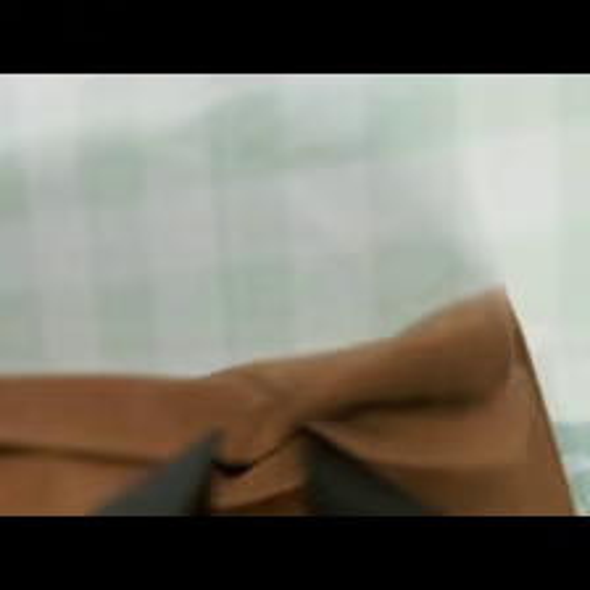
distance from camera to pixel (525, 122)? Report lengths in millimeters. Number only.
259

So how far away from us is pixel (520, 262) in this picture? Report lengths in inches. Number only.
11

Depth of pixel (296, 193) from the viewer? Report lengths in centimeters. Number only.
30

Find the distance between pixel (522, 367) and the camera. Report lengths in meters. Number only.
0.27

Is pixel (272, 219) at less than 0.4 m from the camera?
yep

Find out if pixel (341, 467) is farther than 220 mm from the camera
nope

